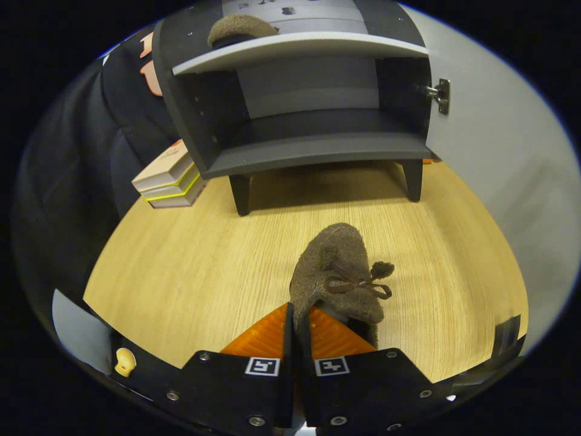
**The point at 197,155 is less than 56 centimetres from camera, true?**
Yes

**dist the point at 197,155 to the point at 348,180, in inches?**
That's roughly 10.9 inches.

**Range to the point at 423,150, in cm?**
20.5 centimetres or so.

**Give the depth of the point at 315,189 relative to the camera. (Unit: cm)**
Looks like 36.4 centimetres.

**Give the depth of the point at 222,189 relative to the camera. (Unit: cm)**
About 42.4 centimetres.

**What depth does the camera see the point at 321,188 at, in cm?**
I'd estimate 36.5 centimetres.

